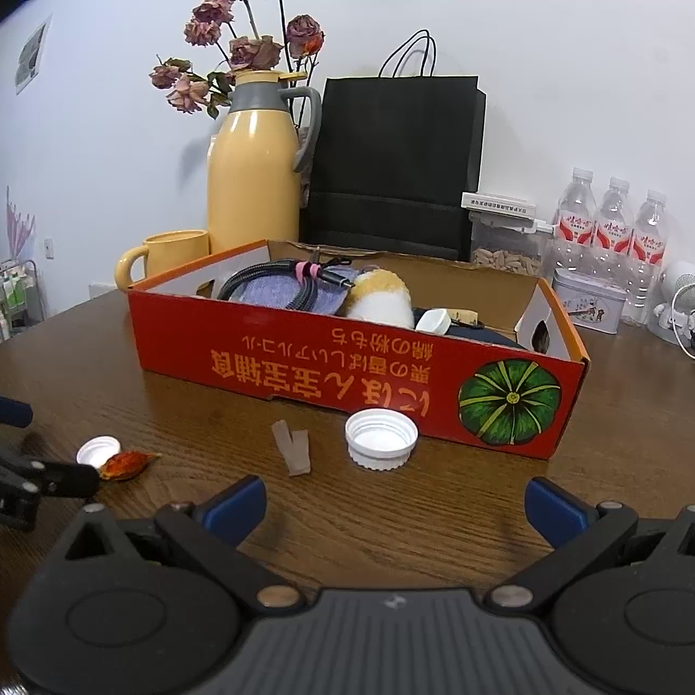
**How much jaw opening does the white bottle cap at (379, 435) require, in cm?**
Approximately 3.9 cm.

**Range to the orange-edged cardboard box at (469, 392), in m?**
Approximately 0.223 m.

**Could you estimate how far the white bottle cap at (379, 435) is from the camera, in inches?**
Approximately 8.7 in.

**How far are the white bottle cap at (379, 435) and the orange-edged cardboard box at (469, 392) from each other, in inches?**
Approximately 2.2 in.

